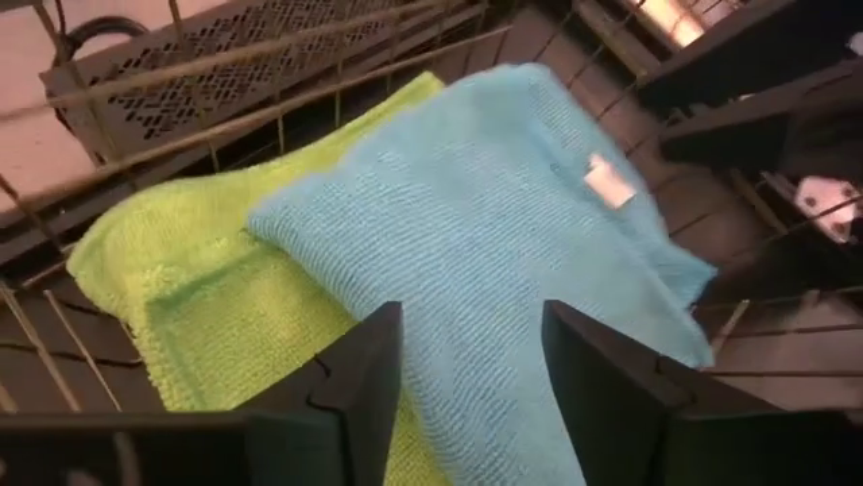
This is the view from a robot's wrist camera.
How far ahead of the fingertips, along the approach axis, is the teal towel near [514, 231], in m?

0.068 m ahead.

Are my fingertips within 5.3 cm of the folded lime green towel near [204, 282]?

no

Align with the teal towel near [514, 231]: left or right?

My answer: right.

